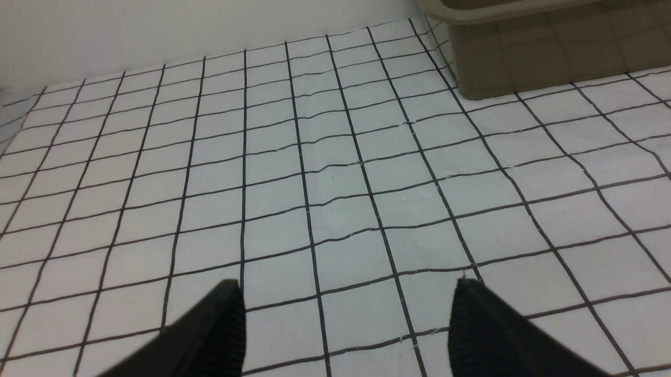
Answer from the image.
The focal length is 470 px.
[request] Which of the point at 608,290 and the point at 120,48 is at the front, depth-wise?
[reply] the point at 608,290
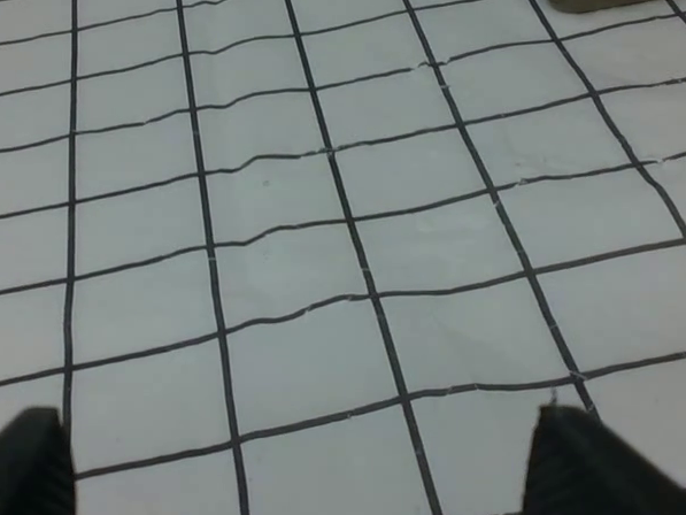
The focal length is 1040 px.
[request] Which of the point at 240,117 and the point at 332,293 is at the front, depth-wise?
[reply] the point at 332,293
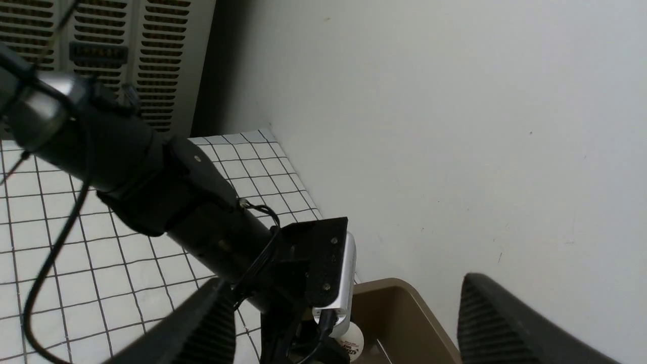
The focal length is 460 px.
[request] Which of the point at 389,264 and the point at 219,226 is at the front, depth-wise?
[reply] the point at 219,226
